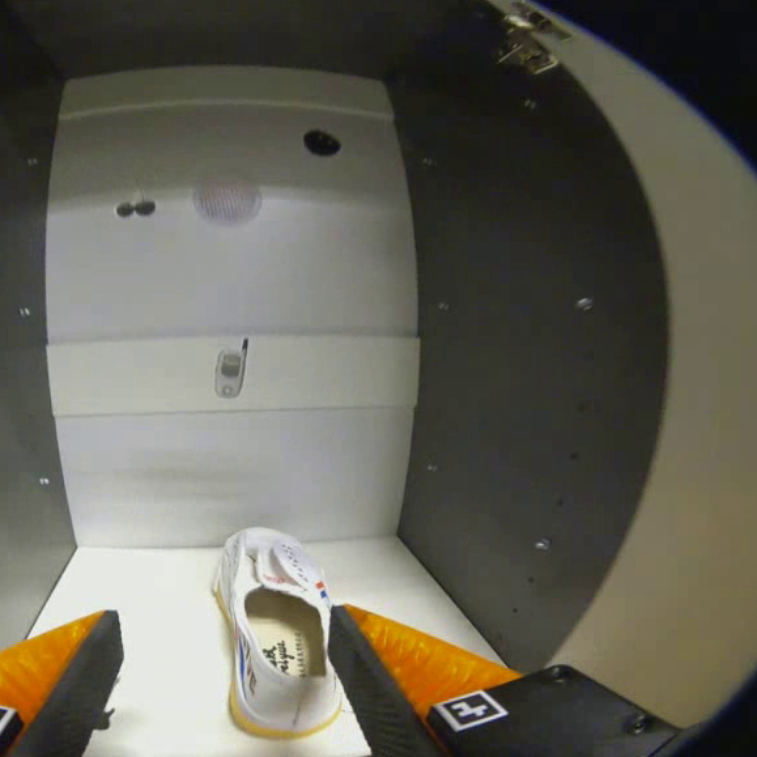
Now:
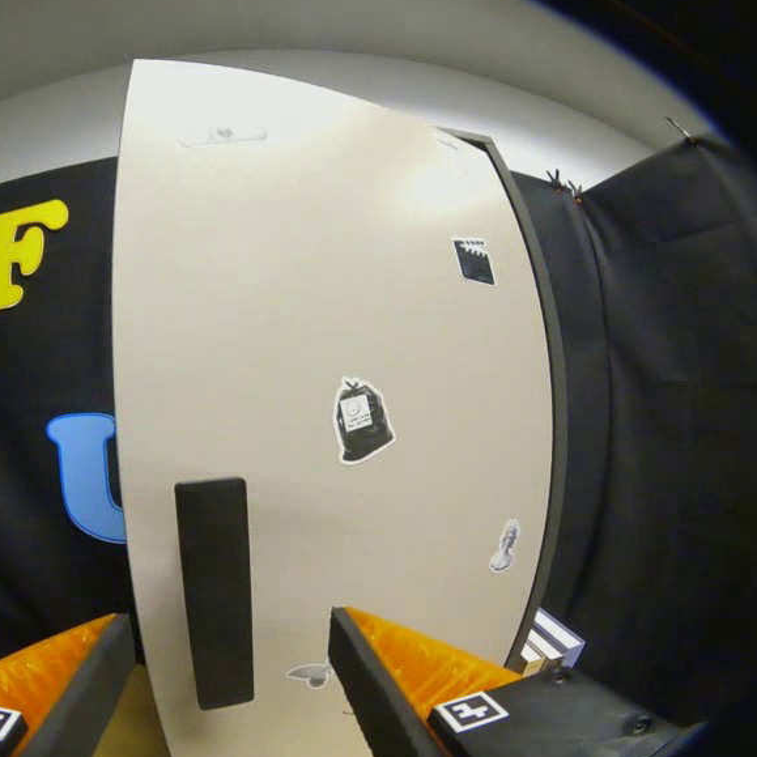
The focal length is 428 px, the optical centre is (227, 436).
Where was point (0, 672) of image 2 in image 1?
on the gripper
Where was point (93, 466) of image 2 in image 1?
out of view
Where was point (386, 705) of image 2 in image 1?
on the gripper
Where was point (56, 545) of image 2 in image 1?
out of view
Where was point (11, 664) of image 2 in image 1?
on the gripper
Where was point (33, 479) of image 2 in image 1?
out of view
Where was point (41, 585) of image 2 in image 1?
out of view
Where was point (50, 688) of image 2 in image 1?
on the gripper
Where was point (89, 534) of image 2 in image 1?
out of view
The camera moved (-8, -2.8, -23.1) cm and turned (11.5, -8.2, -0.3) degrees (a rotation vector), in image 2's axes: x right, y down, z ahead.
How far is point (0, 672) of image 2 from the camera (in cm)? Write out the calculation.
Same point in image 1: it moves with the camera, so can't triangulate
Estimated depth ~ 9.2 cm
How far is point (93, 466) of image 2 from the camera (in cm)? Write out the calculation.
Same point in image 1: out of view, so can't triangulate
Estimated depth ~ 79.5 cm
